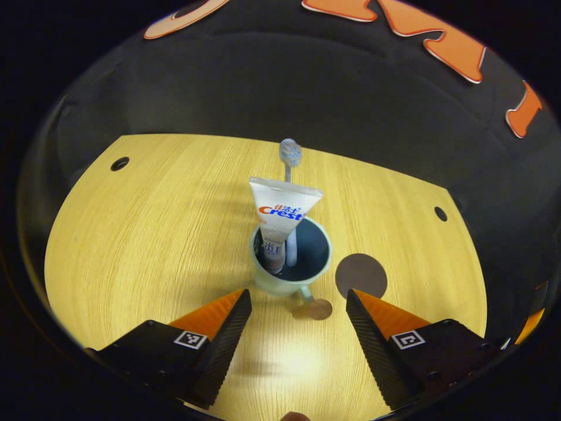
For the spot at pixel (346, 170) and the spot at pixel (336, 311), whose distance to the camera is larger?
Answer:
spot at pixel (346, 170)
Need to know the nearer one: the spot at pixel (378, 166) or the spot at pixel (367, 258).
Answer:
spot at pixel (367, 258)
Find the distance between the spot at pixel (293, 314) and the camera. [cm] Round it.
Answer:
22
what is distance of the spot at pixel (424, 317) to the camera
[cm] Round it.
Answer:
22
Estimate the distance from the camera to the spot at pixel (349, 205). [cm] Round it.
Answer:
37
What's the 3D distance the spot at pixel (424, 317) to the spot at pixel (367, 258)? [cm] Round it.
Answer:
20
